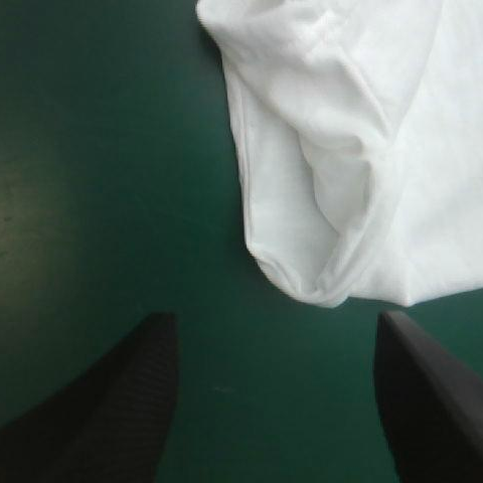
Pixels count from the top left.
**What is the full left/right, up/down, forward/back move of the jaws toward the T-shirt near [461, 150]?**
To get to the T-shirt near [461, 150]: 7.9 cm to the right, 2.2 cm up and 11.0 cm forward.

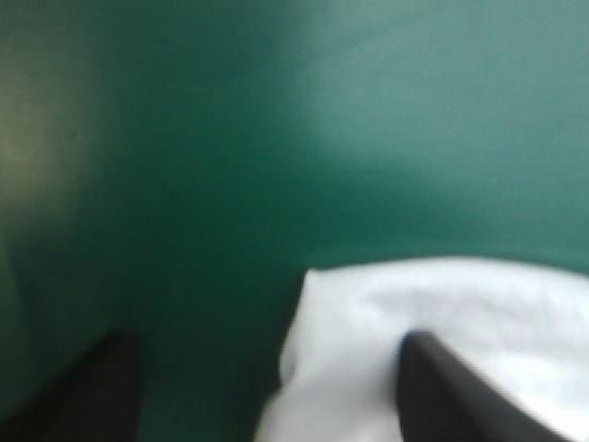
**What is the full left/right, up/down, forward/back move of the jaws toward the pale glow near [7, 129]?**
To get to the pale glow near [7, 129]: 5.2 cm to the left, 5.4 cm up and 0.5 cm forward.

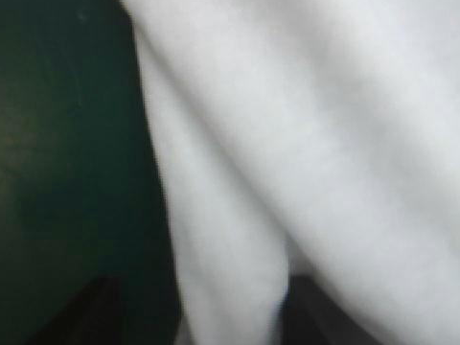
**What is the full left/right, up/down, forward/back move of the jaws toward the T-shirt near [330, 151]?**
To get to the T-shirt near [330, 151]: 2.5 cm to the right, 4.4 cm up and 0.8 cm back.

